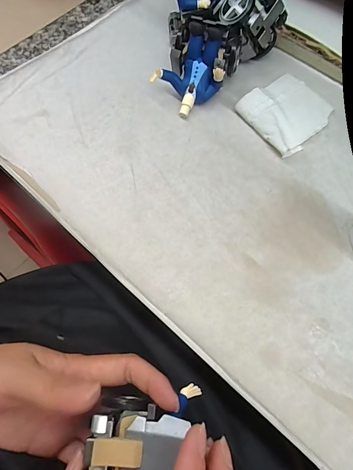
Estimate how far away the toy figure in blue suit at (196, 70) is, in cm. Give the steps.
Edges: (194, 22), (184, 118)
Actual span ≈ 7.2 cm
Span in the image = √((194 - 184)² + (118 - 22)²) = 97 px
Focal length ≈ 330 px
Distance from the camera = focal length · actual span / span in the image = 330 · 7.2 / 97 = 24.5 cm
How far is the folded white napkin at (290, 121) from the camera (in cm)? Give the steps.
Edges: (246, 93), (302, 149)
Actual span ≈ 6.0 cm
Span in the image = √((302 - 246)² + (149 - 93)²) = 79 px
Distance from the camera = focal length · actual span / span in the image = 330 · 6.0 / 79 = 25.1 cm
